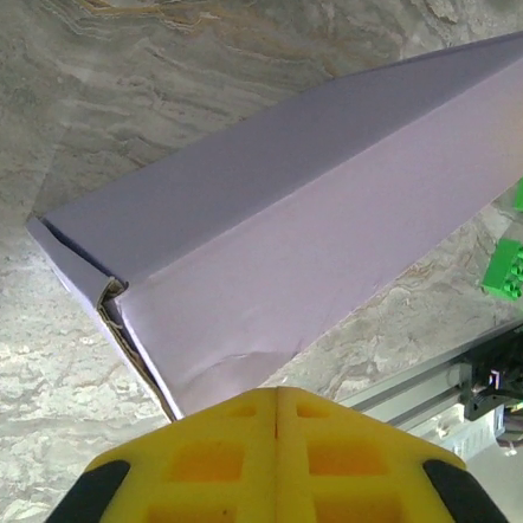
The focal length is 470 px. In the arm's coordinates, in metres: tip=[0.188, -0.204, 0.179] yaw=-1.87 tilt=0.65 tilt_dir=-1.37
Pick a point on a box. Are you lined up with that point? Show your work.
Box: at (215, 259)
Spot straight below the gripper: (219, 372)
Offset right in the image ~ 0.001 m
Offset up in the image ~ 0.027 m
Image right, in the arm's axes = (cos(yaw), sin(yaw)) = (cos(-1.87), sin(-1.87)) = (-0.295, -0.956)
Image up, in the arm's axes = (-sin(yaw), cos(yaw)) = (0.956, -0.295)
Move = offset right * image right + offset up * image up = 0.001 * (-0.295, -0.956) + 0.027 * (0.956, -0.295) = (0.026, -0.009) m
Goal = tip + move = (0.188, -0.204) + (0.026, -0.009) = (0.214, -0.213) m
Distance to move = sqrt(0.026**2 + (-0.009)**2) = 0.028 m
Lined up (within 0.02 m)? 0.028 >= 0.02, so no
